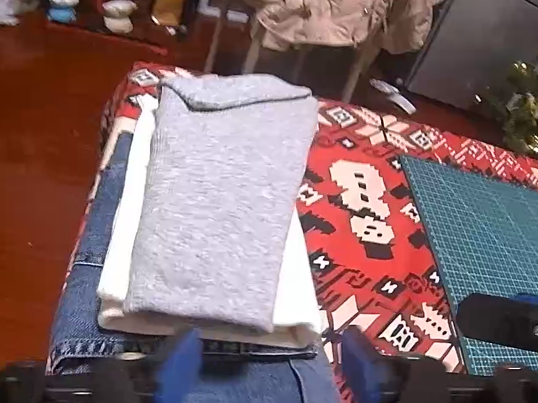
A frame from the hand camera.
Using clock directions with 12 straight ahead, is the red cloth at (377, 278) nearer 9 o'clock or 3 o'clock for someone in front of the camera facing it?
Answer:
9 o'clock.
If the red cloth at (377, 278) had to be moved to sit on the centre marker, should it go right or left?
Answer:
Left.
